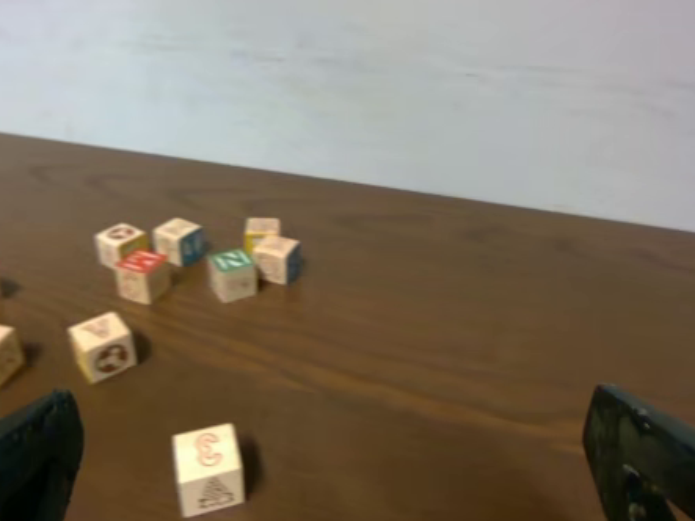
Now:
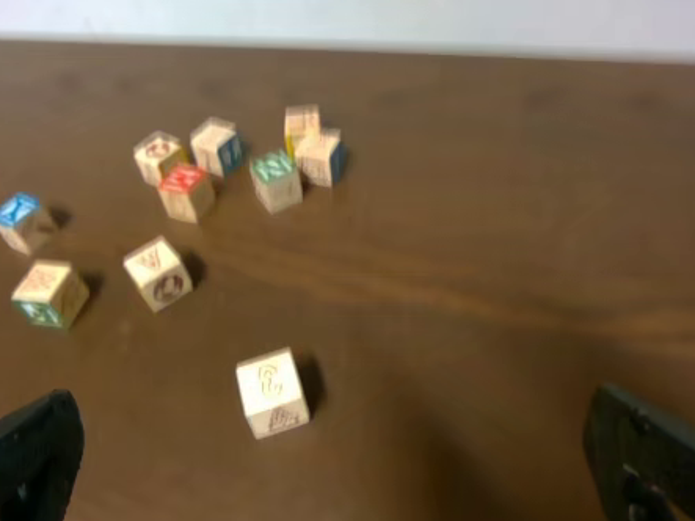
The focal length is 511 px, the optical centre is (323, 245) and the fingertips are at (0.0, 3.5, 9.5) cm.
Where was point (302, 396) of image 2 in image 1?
[241, 468]
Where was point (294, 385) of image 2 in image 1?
[233, 456]
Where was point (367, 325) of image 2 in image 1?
[310, 412]
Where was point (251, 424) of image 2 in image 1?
[182, 496]
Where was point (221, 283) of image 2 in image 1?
[166, 362]
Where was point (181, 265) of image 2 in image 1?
[129, 337]
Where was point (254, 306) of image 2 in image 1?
[198, 386]
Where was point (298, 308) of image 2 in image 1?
[241, 392]
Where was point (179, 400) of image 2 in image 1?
[104, 473]
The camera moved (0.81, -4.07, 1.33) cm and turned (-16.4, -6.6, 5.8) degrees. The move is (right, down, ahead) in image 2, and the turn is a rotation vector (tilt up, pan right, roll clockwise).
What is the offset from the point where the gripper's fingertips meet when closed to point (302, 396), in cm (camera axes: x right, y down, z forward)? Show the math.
Same point in image 1: (241, 468)
Lens distortion: small
Corrected for the turn = (241, 468) rotated by (16.4, 6.6, -5.8) degrees = (319, 312)
Shift in y = 312 − 396 = -84 px
Pixels from centre = 312 − 245 = 67 px
Depth = (focal length × move down − pixels from centre × move ahead) / shift = (511 × (-4.07) − 67 × 1.33) / (-84) = (-2079.77 − 89.11) / (-84) = -2168.88 / (-84) = 25.8 cm
Right of the camera = (x − centre x) × depth / focal length = (302 − 323) × 25.8 / 511 = -1.1 cm
Down from the camera = (y − centre y) × depth / focal length = (396 − 245) × 25.8 / 511 = 7.6 cm
From the fingertips = (right, down, depth) − fingertips = (-1.1, 7.6, 25.8) − (0.0, 3.5, 9.5) = (-1.1, 4.1, 16.3) cm
If I closed now, would that point be between the fingertips? no
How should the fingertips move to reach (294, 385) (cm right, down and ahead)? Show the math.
Same point in image 1: (233, 456)
Lens distortion: small
Corrected for the turn = (233, 456) rotated by (16.4, 6.6, -5.8) degrees = (310, 302)
Shift in y = 302 − 385 = -83 px
Pixels from centre = 302 − 245 = 57 px
Depth = (focal length × move down − pixels from centre × move ahead) / shift = (511 × (-4.07) − 57 × 1.33) / (-83) = (-2079.77 − 75.81) / (-83) = -2155.58 / (-83) = 26.0 cm
Right of the camera = (x − centre x) × depth / focal length = (294 − 323) × 26.0 / 511 = -1.5 cm
Down from the camera = (y − centre y) × depth / focal length = (385 − 245) × 26.0 / 511 = 7.1 cm
From the fingertips = (right, down, depth) − fingertips = (-1.5, 7.1, 26.0) − (0.0, 3.5, 9.5) = (-1.5, 3.6, 16.5) cm
If I closed now, would that point be between the fingertips? no
